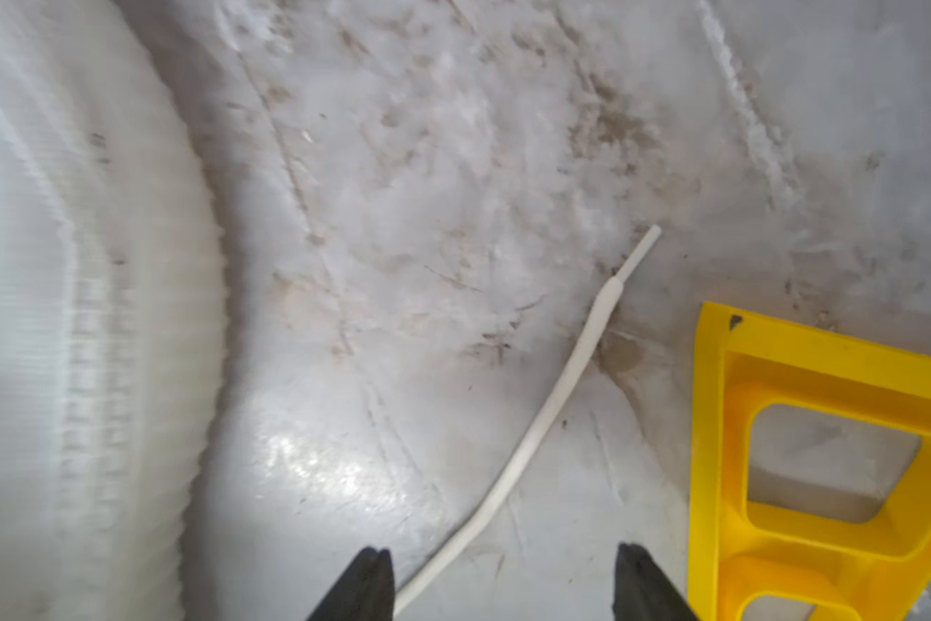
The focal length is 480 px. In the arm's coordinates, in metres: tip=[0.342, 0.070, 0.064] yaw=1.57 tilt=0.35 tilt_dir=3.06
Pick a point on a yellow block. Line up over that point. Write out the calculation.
Yellow block: at (864, 466)
Spot straight below the gripper: (501, 458)
Offset right in the picture ≈ 0.113 m
Offset up in the picture ≈ -0.004 m
Picture right, in the arm's axes = (cos(yaw), sin(yaw)) = (cos(1.57), sin(1.57)) = (0.001, 1.000)
Picture up, in the arm's axes = (-sin(yaw), cos(yaw)) = (-1.000, 0.001)
Move = offset right · picture right + offset up · picture up = 0.113 · (0.001, 1.000) + (-0.004) · (-1.000, 0.001) = (0.004, 0.113) m
Target = tip + move = (0.342, 0.070) + (0.004, 0.113) = (0.346, 0.183) m
Length of the move = √(0.004² + 0.113²) = 0.113 m
Lined up before the move (within 0.02 m)? 0.113 ≥ 0.02, so no
